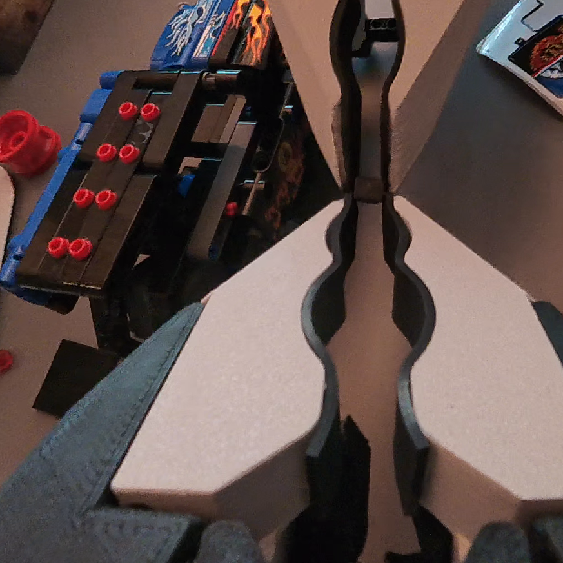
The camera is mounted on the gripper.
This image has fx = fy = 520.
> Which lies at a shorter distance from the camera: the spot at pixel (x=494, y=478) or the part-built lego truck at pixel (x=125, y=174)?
The spot at pixel (x=494, y=478), it seems.
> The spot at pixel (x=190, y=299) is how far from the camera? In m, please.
Roughly 0.17 m.
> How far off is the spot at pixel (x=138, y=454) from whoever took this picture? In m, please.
Somewhere near 0.07 m.
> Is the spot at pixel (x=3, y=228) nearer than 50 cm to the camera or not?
Yes.
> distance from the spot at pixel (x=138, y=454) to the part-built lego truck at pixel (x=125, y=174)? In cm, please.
The distance is about 11 cm.
